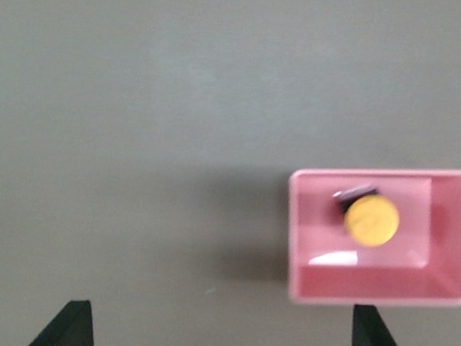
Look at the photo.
**Question:** Would the yellow button seen at x=371, y=218 make it through a 0.056 m-wide passage? Return a boolean.
**Answer:** True

